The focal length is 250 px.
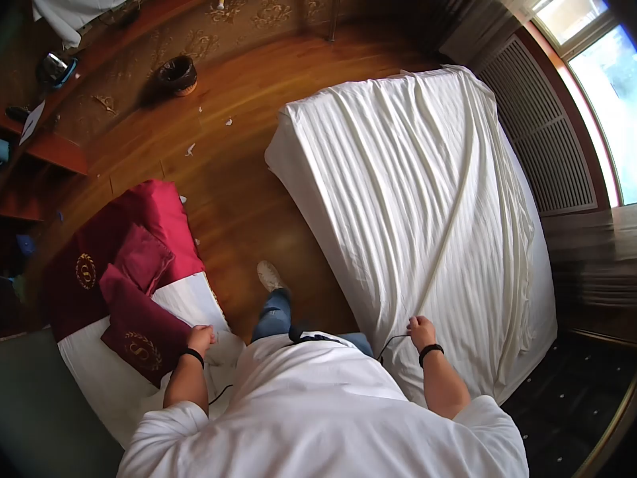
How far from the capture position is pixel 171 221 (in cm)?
98.5

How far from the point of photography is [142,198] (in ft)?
2.919

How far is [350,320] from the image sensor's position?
1.177 meters

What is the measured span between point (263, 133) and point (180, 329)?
1.172 m

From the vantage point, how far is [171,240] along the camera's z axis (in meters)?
0.950

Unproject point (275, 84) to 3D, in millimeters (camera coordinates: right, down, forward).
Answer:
(-275, -1015, 1358)

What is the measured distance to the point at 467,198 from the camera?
38.10 inches

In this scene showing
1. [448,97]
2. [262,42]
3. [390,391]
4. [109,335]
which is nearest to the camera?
[390,391]

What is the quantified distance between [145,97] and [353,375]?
1.974 m

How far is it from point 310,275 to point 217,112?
118.1cm

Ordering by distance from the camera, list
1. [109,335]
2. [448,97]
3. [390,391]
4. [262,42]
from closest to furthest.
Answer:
1. [390,391]
2. [109,335]
3. [448,97]
4. [262,42]

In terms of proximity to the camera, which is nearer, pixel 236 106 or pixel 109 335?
pixel 109 335

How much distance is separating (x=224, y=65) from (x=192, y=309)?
1.606m

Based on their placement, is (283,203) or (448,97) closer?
(448,97)

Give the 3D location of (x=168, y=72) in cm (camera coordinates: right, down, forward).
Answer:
(-97.1, -109.5, 110.2)

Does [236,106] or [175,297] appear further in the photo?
[236,106]

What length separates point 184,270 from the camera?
0.971 m

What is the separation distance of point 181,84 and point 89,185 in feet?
3.662

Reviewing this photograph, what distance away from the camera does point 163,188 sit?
1012 mm

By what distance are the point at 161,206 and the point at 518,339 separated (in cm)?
198.9

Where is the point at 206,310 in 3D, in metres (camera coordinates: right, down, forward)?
(-0.512, 0.331, 1.009)

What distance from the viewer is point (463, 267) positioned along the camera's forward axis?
38.05 inches

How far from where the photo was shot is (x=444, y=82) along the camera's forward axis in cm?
99.6
